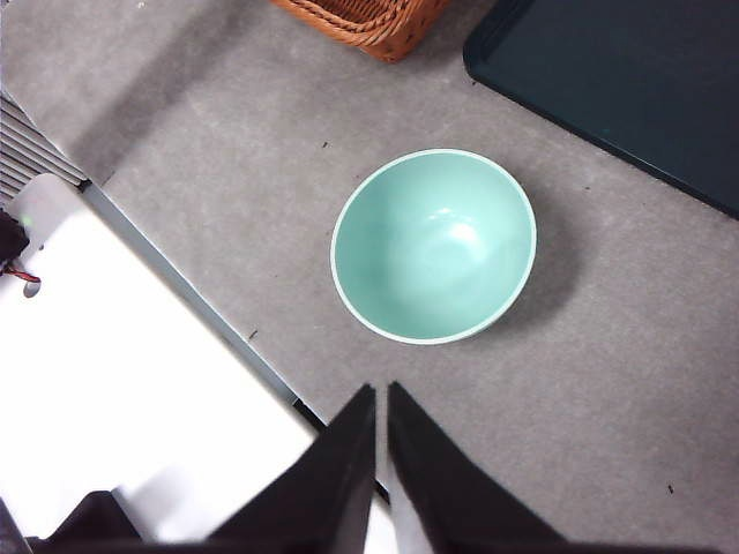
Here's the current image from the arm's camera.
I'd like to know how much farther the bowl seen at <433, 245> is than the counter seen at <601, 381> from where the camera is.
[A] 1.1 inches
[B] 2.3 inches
[B] 2.3 inches
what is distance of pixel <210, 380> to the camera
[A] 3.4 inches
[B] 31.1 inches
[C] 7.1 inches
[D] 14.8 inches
[D] 14.8 inches
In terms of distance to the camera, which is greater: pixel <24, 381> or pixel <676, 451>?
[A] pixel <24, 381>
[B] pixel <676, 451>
[A] pixel <24, 381>
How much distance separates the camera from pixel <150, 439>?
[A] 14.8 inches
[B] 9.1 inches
[A] 14.8 inches
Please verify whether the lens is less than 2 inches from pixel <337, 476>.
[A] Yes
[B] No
[B] No
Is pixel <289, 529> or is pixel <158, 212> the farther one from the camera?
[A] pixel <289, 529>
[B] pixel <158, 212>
[B] pixel <158, 212>
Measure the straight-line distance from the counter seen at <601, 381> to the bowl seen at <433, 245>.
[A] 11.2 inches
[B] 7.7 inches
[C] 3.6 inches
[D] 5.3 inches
[D] 5.3 inches
